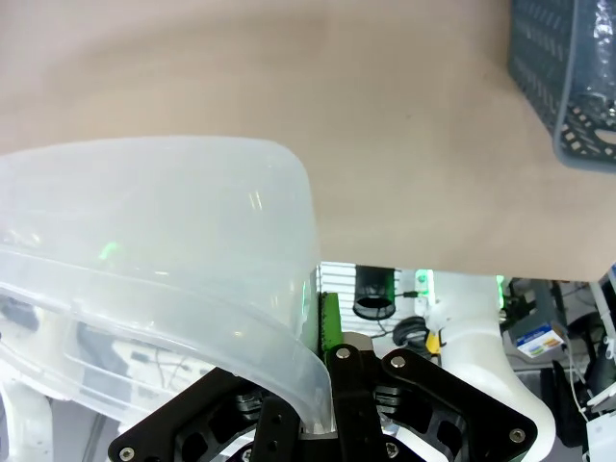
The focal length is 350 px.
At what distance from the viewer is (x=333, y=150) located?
344 mm

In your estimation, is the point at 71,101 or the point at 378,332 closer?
the point at 71,101

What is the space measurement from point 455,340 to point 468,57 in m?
0.409

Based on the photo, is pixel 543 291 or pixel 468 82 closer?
pixel 468 82

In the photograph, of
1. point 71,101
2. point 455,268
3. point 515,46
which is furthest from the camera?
point 455,268

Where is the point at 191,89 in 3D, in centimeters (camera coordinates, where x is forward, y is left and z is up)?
(31.2, 11.6, 14.7)

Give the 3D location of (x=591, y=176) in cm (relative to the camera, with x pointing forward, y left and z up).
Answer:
(30.5, -32.9, 7.1)

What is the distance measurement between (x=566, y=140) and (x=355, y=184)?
0.222 m

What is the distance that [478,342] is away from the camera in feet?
1.556

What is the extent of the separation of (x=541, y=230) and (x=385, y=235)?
207 mm

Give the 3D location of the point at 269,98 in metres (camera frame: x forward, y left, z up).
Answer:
(0.311, 0.036, 0.132)

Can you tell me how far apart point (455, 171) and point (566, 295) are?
6.898ft

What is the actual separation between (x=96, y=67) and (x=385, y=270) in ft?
1.837

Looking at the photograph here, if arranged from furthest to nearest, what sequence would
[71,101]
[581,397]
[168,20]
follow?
[581,397] → [71,101] → [168,20]

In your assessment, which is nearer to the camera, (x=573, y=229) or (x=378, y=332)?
(x=573, y=229)

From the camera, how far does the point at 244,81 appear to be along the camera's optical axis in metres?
0.301

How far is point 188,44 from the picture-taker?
27.7 cm

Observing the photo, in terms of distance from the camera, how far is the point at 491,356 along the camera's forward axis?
455 mm

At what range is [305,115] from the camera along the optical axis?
321 millimetres

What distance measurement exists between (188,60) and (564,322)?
5.977 feet

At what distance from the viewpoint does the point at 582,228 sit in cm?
35.9

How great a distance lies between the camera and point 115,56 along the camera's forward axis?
0.937ft

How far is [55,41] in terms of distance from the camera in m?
0.269
